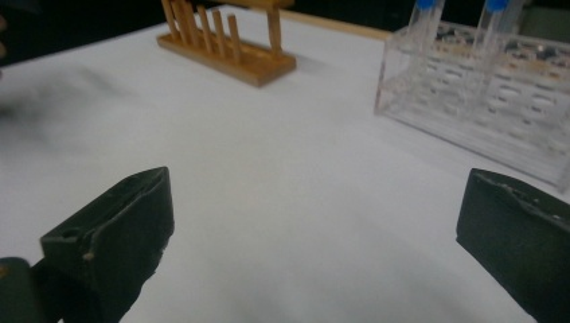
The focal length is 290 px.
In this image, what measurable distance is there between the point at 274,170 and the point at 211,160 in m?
0.057

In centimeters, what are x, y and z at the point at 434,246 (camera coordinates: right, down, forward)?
(9.1, 5.2, 17.6)

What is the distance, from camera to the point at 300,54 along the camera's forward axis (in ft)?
1.355

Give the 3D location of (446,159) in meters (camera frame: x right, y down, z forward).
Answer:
(0.131, -0.001, 0.235)

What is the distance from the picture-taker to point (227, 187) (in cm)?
22.4

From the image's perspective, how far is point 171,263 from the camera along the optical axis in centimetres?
17.8

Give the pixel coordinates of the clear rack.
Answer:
(484, 86)

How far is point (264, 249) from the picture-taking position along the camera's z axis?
18.2 centimetres

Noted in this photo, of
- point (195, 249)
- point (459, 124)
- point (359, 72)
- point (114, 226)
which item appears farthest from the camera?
point (359, 72)

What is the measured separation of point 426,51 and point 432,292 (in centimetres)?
17.3

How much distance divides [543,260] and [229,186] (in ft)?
0.622

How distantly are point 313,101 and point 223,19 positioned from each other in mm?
357

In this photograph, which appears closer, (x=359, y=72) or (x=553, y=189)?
(x=553, y=189)

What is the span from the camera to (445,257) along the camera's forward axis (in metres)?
0.170

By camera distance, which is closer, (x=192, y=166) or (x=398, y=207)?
(x=398, y=207)

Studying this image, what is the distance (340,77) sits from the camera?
1.162 feet

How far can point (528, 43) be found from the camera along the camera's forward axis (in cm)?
22.2

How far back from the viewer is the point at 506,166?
22.5cm
